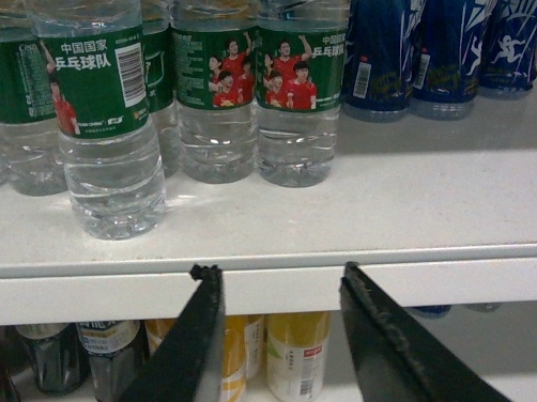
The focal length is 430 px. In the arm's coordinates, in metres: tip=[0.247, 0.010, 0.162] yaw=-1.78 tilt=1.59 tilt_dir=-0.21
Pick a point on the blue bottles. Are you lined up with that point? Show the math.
Blue bottles: at (444, 22)
Spot straight below the gripper: below the picture
Error right in the picture ≈ 0.186 m
Error up in the picture ≈ 0.369 m
Picture right, in the arm's axes = (cos(yaw), sin(yaw)) = (cos(-1.78), sin(-1.78)) = (-0.208, -0.978)
Picture up, in the arm's axes = (-sin(yaw), cos(yaw)) = (0.978, -0.208)
Move = error right × picture right + error up × picture up = 0.186 × (-0.208, -0.978) + 0.369 × (0.978, -0.208) = (0.322, -0.259) m
Goal = tip + move = (0.247, 0.010) + (0.322, -0.259) = (0.569, -0.249) m
Distance to move = √(0.322² + (-0.259)²) = 0.413 m
Lined up (within 0.02 m)? 0.413 ≥ 0.02, so no
